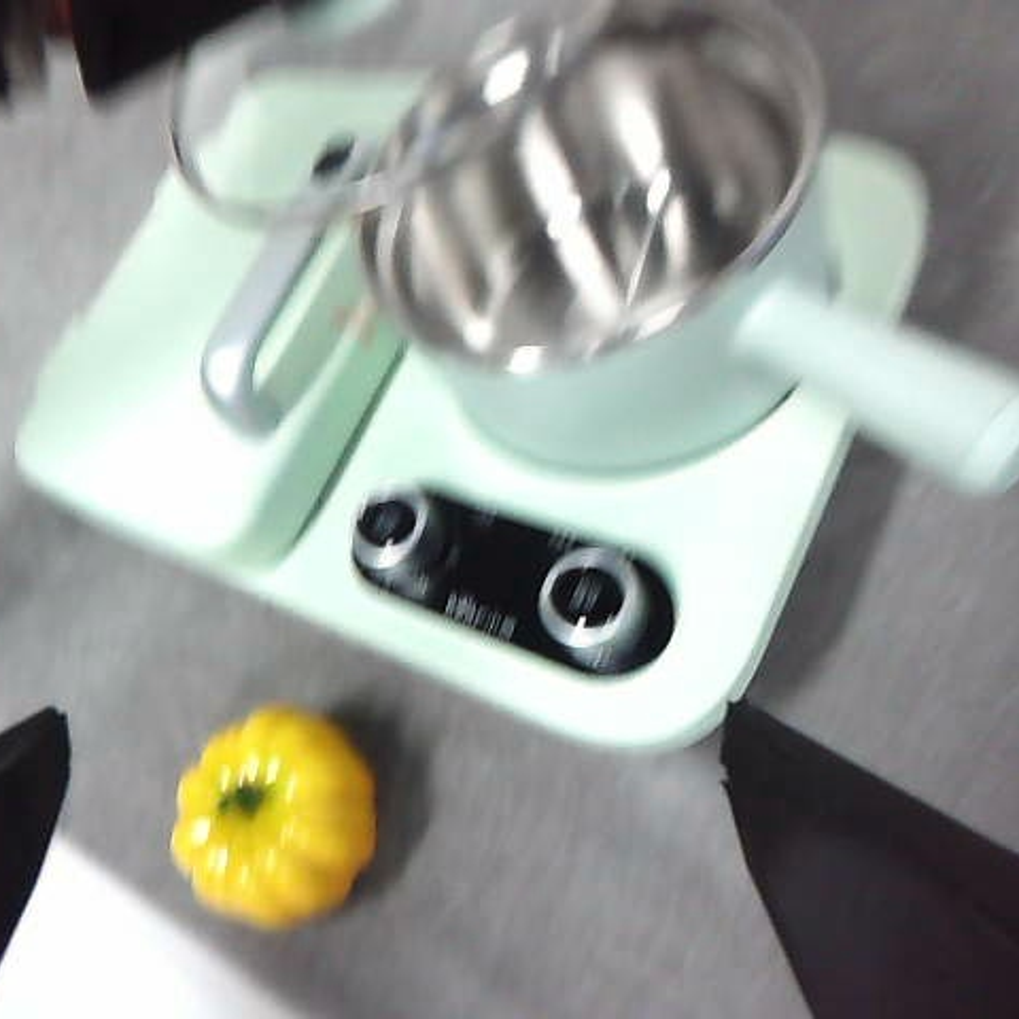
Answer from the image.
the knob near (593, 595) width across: 0.038 m.
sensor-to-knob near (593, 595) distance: 0.322 m.
